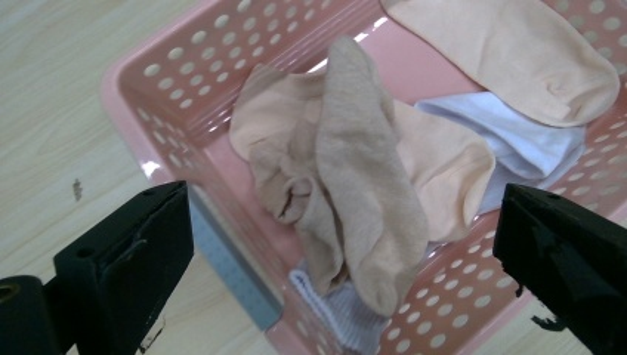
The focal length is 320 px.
the depth at the basket at (185,82), in cm? No need to be exact. Leave out the unit. 19
Give me the range from the camera to the peach sock at (516,56). (in cm) No need to be exact. Leave out the unit. 24
The surface at (178,203) and the white sock at (516,144): how much farther off is the second one, in cm? No need to be exact. Leave out the unit. 12
Between the white ribbed cuff at (333,309) and the surface at (34,92), which is at greater depth? surface at (34,92)
What's the camera's distance to the surface at (263,228), in cm? No need to be exact. Leave out the unit. 23
closer to camera: the bunched tan sock at (348,176) or the surface at (256,176)? bunched tan sock at (348,176)
